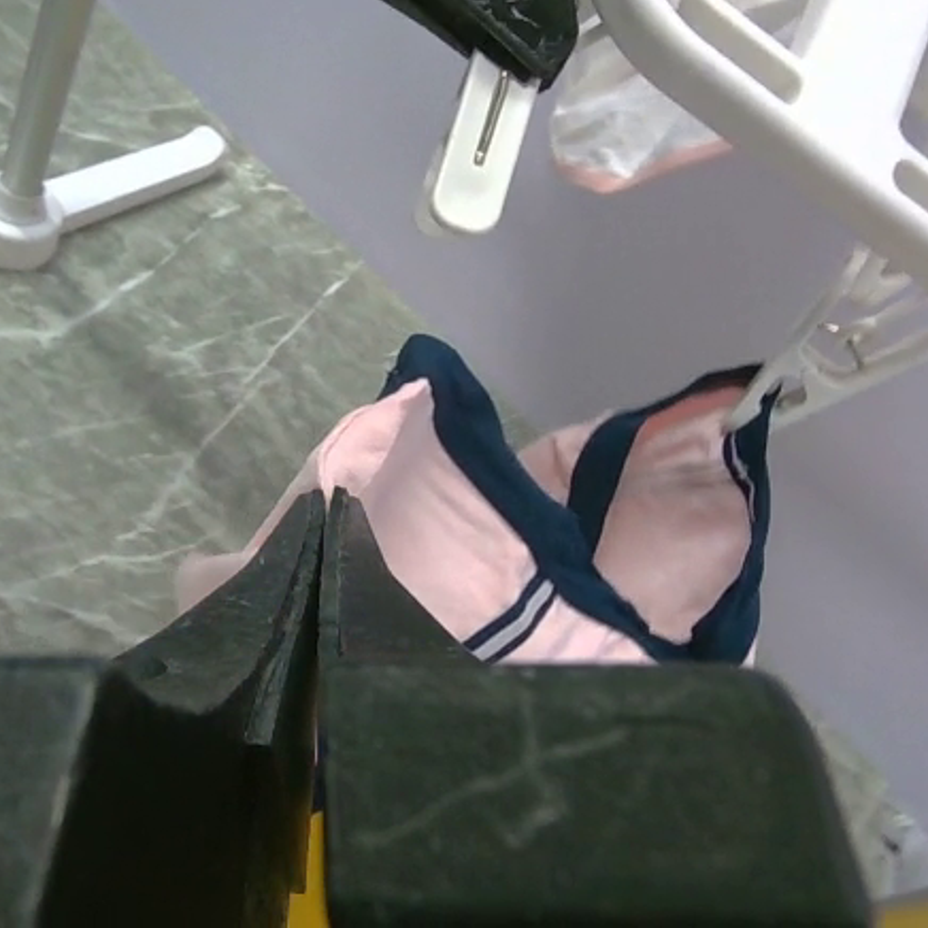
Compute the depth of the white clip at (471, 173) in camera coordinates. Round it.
17 centimeters.
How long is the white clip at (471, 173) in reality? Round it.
4 centimeters.
